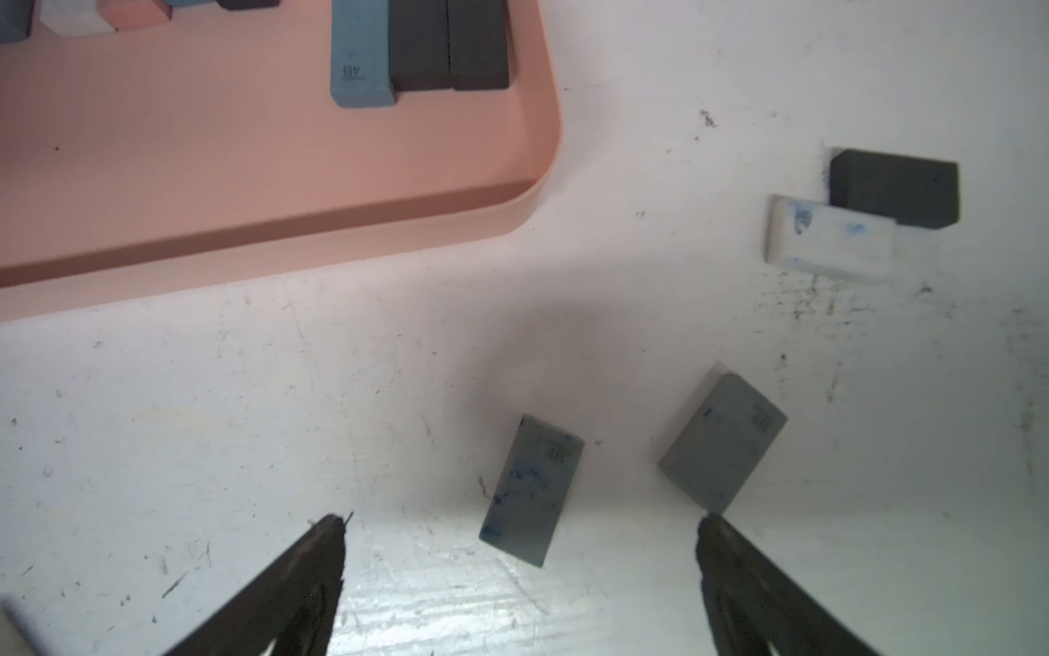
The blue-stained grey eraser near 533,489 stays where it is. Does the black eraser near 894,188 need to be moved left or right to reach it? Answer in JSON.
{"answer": "left"}
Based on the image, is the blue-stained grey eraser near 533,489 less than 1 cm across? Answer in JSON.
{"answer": false}
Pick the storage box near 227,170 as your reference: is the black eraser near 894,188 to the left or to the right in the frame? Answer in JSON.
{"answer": "right"}
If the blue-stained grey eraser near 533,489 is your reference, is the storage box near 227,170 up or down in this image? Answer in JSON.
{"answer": "up"}
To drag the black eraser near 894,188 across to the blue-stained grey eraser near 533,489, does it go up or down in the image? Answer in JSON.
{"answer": "down"}
